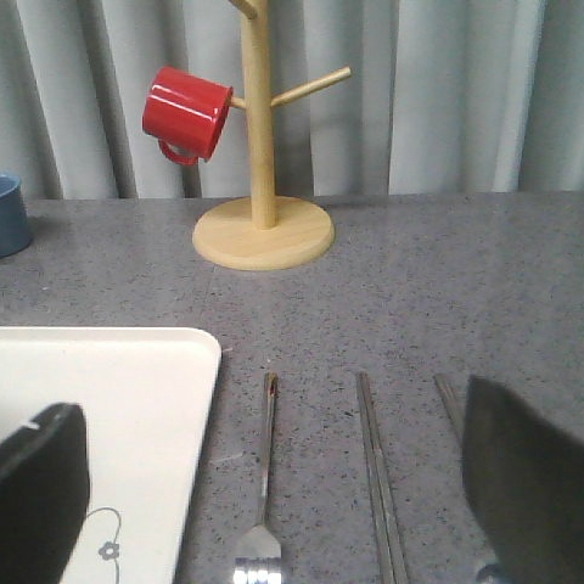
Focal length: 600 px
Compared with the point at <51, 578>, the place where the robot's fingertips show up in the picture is higher.
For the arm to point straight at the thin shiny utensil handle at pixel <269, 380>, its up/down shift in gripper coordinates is 6 inches down.
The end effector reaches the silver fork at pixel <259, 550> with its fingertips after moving 0 inches left, 7 inches down and 6 inches forward.
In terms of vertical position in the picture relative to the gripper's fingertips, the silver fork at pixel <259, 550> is further down.
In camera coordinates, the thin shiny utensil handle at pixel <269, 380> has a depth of 17 inches.
